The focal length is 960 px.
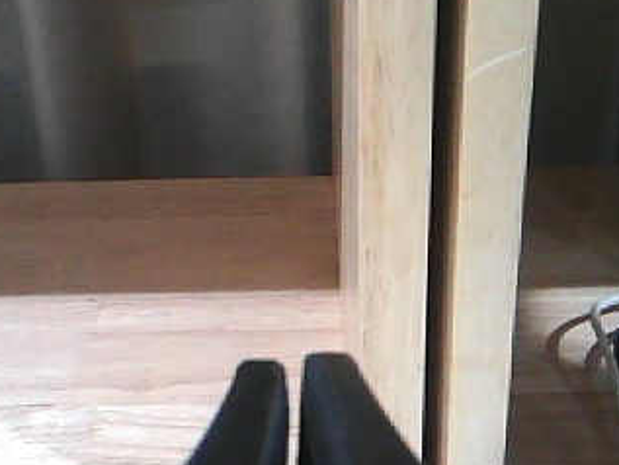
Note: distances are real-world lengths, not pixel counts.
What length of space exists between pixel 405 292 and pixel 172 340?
7.43 inches

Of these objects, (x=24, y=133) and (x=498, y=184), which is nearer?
(x=498, y=184)

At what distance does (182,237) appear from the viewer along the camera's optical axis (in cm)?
50.1

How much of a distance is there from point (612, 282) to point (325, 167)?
221mm

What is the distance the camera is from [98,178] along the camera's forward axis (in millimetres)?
627

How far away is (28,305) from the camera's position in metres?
0.44

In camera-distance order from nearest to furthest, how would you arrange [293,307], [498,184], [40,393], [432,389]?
[498,184]
[432,389]
[40,393]
[293,307]

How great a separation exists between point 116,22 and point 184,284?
21.4 centimetres

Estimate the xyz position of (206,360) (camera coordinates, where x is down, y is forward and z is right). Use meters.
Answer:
(0.053, 0.402, -0.043)

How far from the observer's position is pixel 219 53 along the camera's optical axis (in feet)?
1.99

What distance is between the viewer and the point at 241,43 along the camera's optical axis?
60.3cm

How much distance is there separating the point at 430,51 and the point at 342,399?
0.13 metres

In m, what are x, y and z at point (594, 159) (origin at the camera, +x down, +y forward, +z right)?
(-0.047, 0.618, 0.182)

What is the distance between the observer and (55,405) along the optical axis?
379 mm

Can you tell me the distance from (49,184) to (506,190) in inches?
15.04

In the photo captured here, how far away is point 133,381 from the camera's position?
39.1cm

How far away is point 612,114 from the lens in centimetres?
60.6

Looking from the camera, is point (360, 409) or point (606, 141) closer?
point (360, 409)

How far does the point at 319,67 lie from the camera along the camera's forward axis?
60.4cm

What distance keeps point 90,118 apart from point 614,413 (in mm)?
383

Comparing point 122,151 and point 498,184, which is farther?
point 122,151

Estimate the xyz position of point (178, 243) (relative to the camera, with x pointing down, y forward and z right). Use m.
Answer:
(0.006, 0.494, -0.067)

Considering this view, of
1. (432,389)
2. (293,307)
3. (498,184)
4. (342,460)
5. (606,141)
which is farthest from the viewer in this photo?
(606,141)
